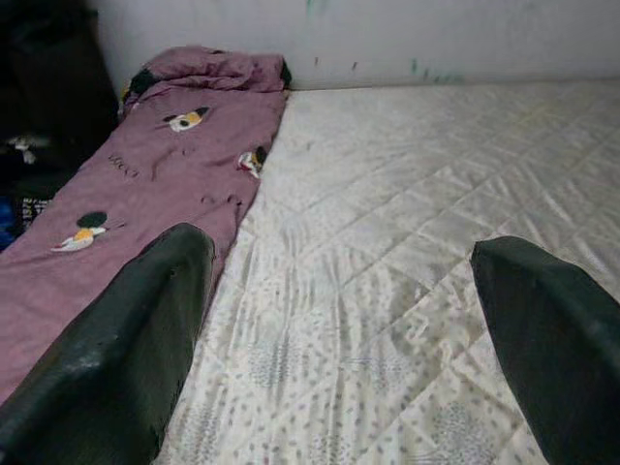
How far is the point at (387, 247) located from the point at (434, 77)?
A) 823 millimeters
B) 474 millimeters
A
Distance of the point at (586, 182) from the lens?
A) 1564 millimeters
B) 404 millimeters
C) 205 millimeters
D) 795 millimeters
D
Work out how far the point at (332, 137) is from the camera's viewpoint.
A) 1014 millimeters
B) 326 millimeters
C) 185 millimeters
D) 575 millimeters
A
